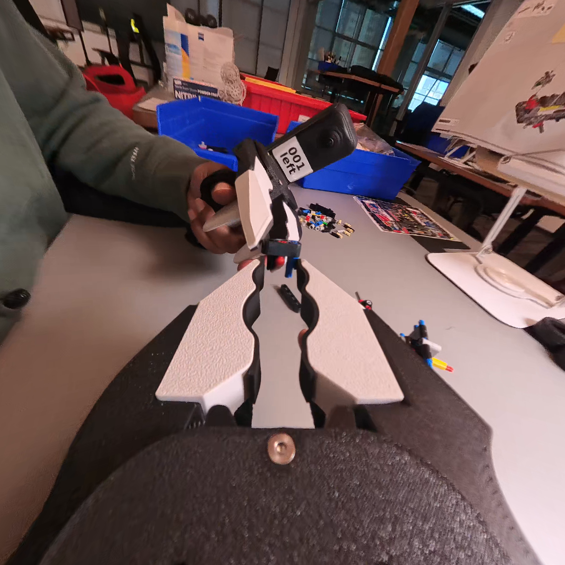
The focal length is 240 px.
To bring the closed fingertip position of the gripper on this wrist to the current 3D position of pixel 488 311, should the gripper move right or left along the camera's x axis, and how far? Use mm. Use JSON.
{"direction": "right", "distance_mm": 289}

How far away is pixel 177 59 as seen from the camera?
2.928 feet

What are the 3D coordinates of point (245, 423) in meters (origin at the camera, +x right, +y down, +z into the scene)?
(-0.026, 0.098, 0.166)

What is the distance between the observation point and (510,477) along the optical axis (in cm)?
17.7

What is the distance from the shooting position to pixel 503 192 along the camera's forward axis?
1.387 metres

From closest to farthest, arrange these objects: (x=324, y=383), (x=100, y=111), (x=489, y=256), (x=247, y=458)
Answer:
(x=247, y=458)
(x=324, y=383)
(x=100, y=111)
(x=489, y=256)

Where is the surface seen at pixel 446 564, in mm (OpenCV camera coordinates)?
(25, 44, 37)

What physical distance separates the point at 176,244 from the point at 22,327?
0.158m

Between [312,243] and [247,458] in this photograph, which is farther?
[312,243]

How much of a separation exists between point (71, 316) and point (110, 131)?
9.22 inches

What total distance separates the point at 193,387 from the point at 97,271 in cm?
24.0

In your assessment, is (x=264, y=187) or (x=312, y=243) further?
(x=312, y=243)

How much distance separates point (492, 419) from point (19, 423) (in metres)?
0.351

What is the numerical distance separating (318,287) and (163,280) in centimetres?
20.1

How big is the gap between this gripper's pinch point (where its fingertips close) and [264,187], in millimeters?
61

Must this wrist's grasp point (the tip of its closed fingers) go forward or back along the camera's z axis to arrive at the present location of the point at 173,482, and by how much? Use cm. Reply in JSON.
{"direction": "back", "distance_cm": 10.8}

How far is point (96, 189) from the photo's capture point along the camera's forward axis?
312mm

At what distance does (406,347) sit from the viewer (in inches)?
3.06

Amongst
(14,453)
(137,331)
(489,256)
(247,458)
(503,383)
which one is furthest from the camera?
(489,256)

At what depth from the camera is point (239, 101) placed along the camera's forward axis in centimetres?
67.9

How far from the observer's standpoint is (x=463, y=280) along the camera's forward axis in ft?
1.248

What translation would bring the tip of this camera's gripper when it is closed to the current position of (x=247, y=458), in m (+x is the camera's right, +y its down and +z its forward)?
(-0.007, 0.050, -0.105)

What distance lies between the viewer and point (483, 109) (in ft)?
1.240

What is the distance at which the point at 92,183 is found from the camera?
303 millimetres

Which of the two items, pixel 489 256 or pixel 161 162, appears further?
pixel 489 256

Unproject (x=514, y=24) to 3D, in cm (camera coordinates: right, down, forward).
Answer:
(35.9, -39.9, 36.6)

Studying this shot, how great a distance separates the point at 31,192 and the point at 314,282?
292mm
